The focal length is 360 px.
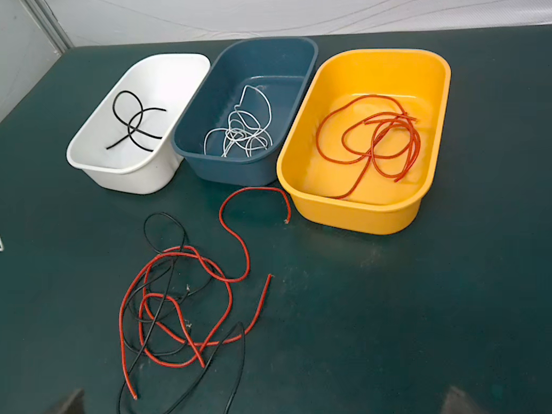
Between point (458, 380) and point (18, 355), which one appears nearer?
point (458, 380)

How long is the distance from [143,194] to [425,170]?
37.5 cm

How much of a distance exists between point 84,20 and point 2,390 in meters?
0.75

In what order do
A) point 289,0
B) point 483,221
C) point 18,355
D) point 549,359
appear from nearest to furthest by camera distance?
point 549,359 → point 483,221 → point 18,355 → point 289,0

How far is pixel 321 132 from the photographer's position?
19.91 inches

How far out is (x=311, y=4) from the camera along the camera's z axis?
64.6 centimetres

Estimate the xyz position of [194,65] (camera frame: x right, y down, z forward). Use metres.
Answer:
(-0.136, -0.222, 0.594)

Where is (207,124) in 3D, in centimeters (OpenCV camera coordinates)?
(-10.7, -12.0, 54.9)

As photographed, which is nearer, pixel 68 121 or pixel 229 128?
pixel 229 128

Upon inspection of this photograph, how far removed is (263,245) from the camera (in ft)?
1.41

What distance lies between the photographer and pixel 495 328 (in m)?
0.33

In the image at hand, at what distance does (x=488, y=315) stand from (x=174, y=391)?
1.002ft

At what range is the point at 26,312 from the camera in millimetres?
449

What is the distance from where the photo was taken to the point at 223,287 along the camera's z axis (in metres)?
0.41

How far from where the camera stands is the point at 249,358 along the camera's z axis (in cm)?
35.8

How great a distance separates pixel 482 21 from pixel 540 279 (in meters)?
0.43

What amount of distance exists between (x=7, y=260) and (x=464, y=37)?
75.8 cm

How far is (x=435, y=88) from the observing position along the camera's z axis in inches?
18.29

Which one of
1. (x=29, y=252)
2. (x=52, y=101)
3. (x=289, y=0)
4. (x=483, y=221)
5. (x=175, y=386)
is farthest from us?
(x=52, y=101)

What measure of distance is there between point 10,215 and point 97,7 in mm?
482

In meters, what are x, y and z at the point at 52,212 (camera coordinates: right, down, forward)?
(-0.351, 0.007, 0.548)

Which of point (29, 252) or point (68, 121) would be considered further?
point (68, 121)

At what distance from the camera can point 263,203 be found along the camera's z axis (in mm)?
465
